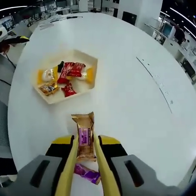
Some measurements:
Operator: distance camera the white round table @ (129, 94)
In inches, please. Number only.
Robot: 10
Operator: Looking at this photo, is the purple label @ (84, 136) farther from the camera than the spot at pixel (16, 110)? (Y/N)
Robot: N
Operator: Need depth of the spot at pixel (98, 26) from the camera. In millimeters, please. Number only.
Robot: 520
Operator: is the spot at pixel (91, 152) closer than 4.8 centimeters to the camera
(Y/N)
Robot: N
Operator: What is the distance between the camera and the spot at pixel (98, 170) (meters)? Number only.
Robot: 0.15
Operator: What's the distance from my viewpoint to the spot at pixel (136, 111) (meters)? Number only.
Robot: 0.23
